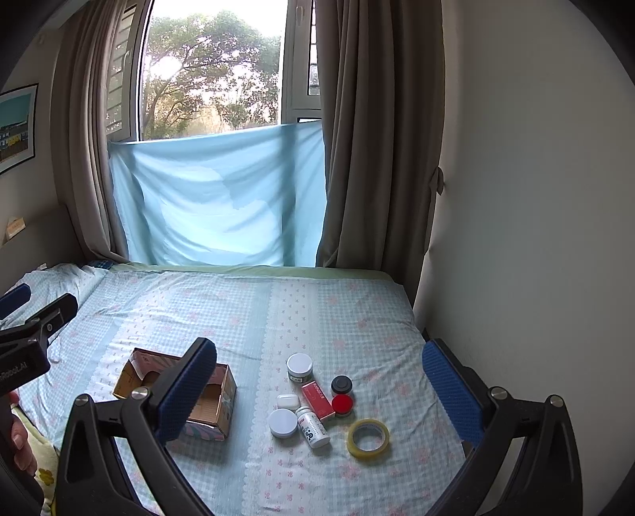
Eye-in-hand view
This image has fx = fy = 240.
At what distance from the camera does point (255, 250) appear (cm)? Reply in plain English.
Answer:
The depth of point (255, 250) is 131.8 cm.
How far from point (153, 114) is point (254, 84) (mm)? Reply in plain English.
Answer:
Point (254, 84) and point (153, 114) are 597 mm apart.
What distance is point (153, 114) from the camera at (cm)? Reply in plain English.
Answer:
The depth of point (153, 114) is 88.3 cm.
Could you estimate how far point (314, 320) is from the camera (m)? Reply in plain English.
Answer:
The z-distance from the camera to point (314, 320) is 0.818 m.
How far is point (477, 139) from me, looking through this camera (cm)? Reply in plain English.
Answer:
Point (477, 139) appears at a camera distance of 58.9 cm.
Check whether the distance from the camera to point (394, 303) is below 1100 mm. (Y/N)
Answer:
Y
